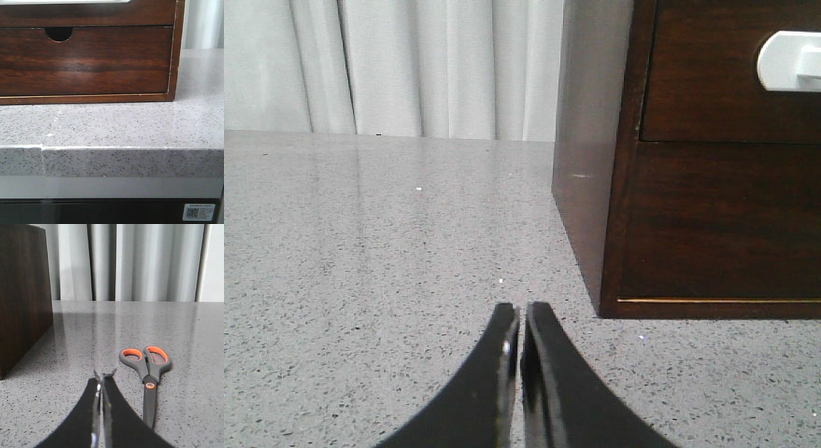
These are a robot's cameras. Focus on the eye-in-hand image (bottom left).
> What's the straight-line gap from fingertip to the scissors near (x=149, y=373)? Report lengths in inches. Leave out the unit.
8.1
